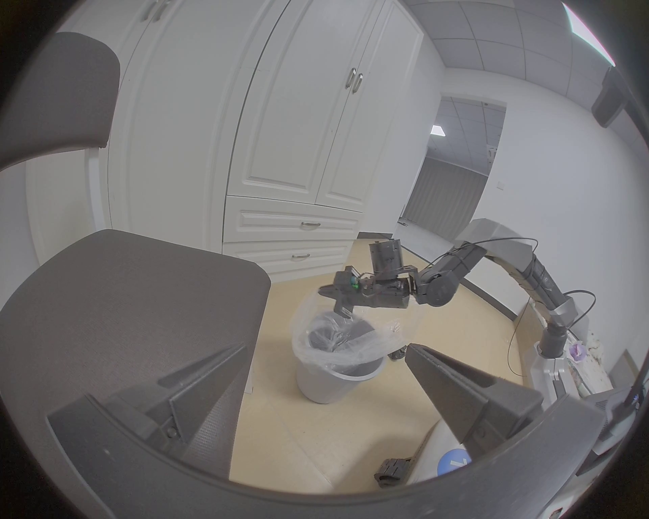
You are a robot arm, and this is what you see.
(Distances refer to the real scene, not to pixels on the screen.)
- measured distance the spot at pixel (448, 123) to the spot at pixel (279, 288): 4983 millimeters.
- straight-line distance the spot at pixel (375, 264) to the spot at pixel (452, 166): 7214 millimeters.
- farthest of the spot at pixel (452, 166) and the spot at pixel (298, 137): The spot at pixel (452, 166).
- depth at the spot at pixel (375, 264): 298 millimeters.
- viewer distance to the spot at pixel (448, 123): 2867 millimeters.
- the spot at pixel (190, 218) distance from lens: 500 millimeters.
